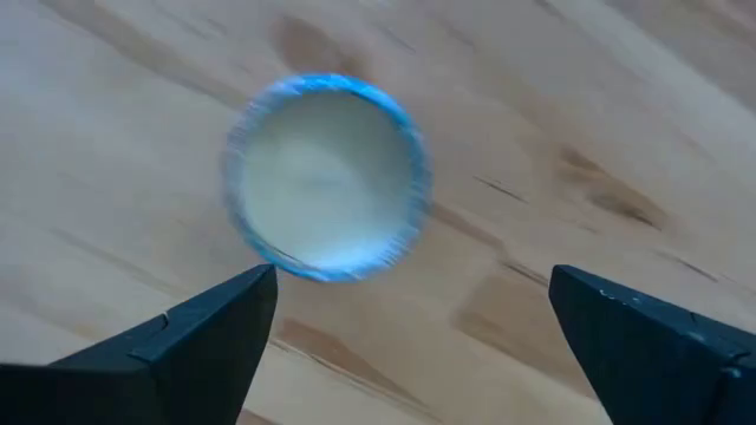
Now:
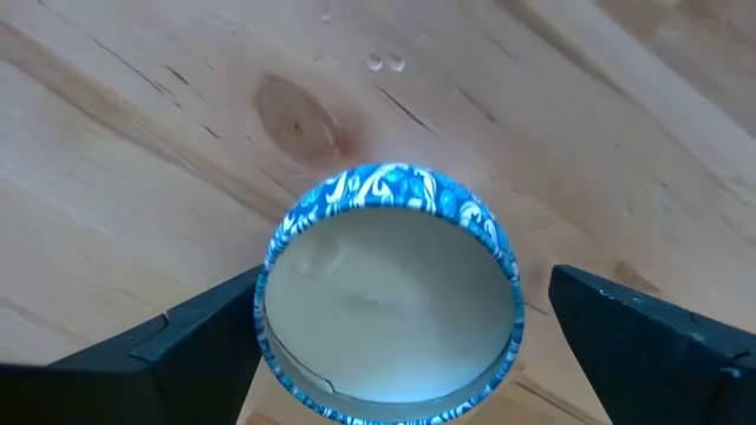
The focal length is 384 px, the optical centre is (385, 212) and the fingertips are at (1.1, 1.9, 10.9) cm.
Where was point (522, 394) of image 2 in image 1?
[508, 272]
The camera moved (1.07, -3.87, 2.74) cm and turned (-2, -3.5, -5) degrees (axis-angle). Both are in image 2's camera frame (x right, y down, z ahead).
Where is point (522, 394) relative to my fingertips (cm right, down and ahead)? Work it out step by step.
In image 1: (508, 272)
Lens distortion: small
With the camera's turn undone = (508, 272) rotated by (2, 3.5, 5) degrees = (528, 271)
Parallax in y = 271 − 394 = -123 px
Pixels from centre = 271 − 212 = 59 px
Depth = (focal length × move down − pixels from centre × move ahead) ÷ parallax = (384 × (-3.87) − 59 × 2.74) ÷ (-123) = (-1486.08 − 161.66) ÷ (-123) = -1647.74 ÷ (-123) = 13.4 cm
Right of the camera = (x − centre x) × depth ÷ focal length = (522 − 385) × 13.4 ÷ 384 = 4.8 cm
Down from the camera = (y − centre y) × depth ÷ focal length = (394 − 212) × 13.4 ÷ 384 = 6.4 cm
Offset = (right, down, depth) − fingertips = (4.8, 6.4, 13.4) − (1.1, 1.9, 10.9) = (3.7, 4.5, 2.5) cm
Between the fingers? no
